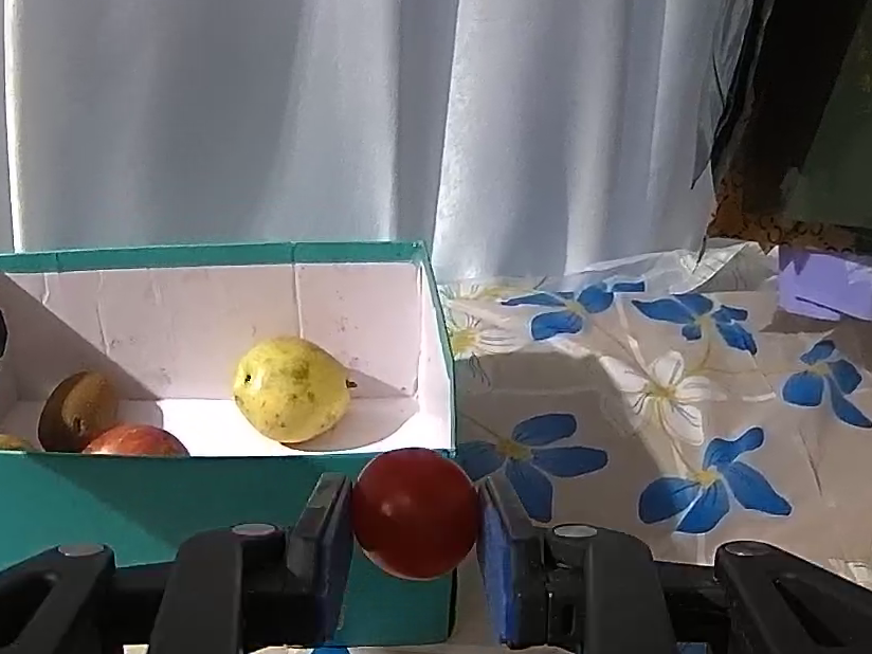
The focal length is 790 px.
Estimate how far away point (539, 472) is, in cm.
44.1
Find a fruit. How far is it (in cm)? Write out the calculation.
Pixel: (291, 385)
Endpoints: (251, 348), (331, 429)
Span in pixels = sqrt((331 - 251)^2 + (429 - 348)^2) = 114 px
Physical span: about 6.6 cm
Distance = focal length * physical span / span in pixels = 790 * 6.6 / 114 = 45.7 cm
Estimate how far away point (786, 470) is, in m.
0.424
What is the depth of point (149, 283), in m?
0.468
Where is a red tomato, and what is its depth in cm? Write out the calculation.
Pixel: (414, 500)
Endpoints: (415, 449), (415, 579)
Span in pixels = 579 - 449 = 130 px
Physical span: about 2.2 cm
Distance = focal length * physical span / span in pixels = 790 * 2.2 / 130 = 13.4 cm
